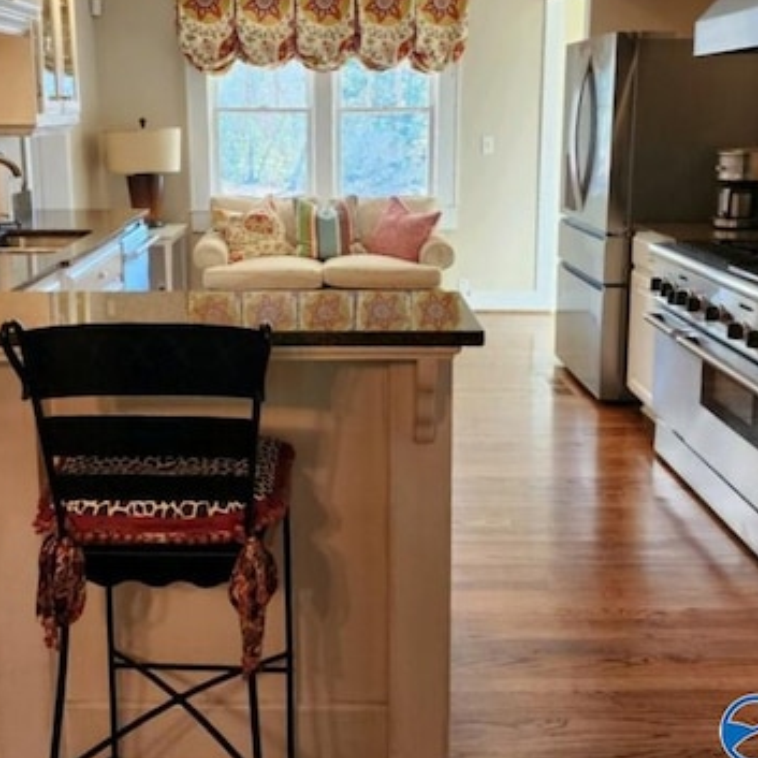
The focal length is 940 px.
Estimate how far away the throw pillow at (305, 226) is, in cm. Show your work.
Endpoints: (304, 196), (305, 257)
Real span ≈ 38.1 cm
Span in the image = √((305 - 304)² + (257 - 196)²) = 61 px
Distance from the camera = focal length · real span / span in the image = 940 · 38.1 / 61 = 587.1 cm
